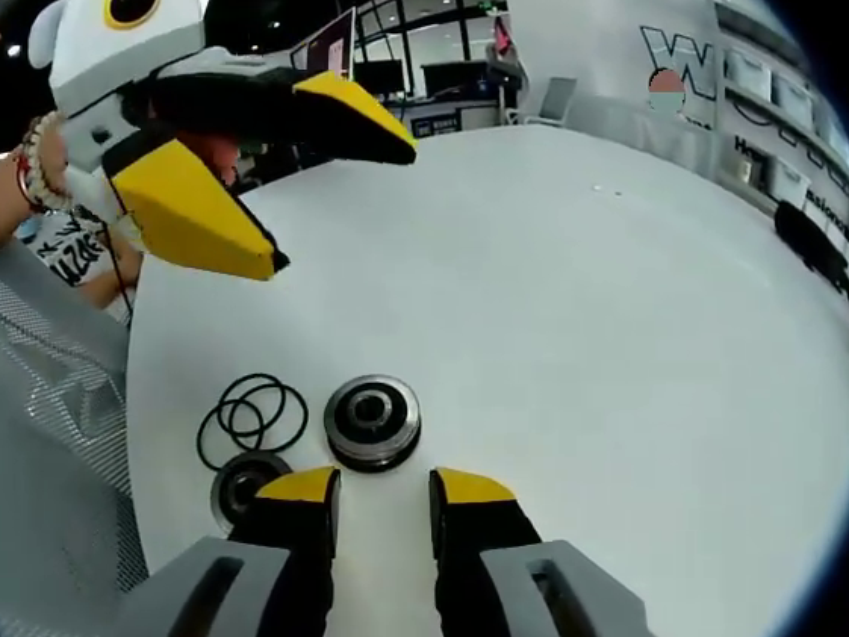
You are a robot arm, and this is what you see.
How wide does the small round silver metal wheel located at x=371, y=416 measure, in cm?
Around 4.0 centimeters across.
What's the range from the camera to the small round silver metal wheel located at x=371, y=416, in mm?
132 millimeters, roughly.
